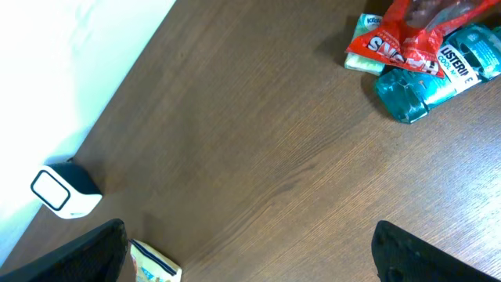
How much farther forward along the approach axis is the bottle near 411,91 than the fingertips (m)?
0.257 metres

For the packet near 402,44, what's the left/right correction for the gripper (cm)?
19.4 centimetres right

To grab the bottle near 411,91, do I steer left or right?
right

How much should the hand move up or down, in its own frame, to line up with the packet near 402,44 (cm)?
4.9 centimetres up

